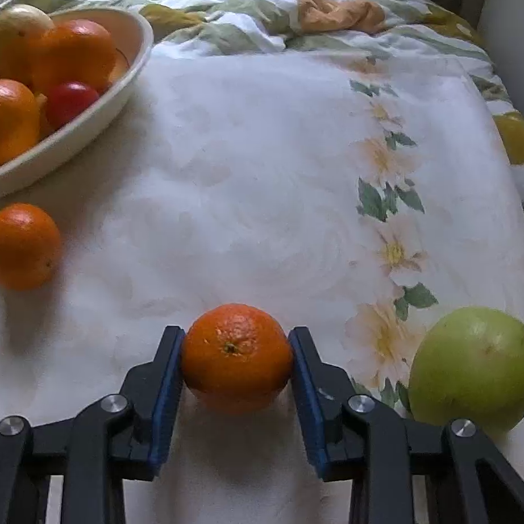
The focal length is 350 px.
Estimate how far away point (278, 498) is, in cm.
10.4
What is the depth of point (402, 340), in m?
0.131
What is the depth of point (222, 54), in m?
0.451
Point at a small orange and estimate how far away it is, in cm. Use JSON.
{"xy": [235, 355], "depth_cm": 9.8}
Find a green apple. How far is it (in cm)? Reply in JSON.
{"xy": [475, 368], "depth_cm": 8.4}
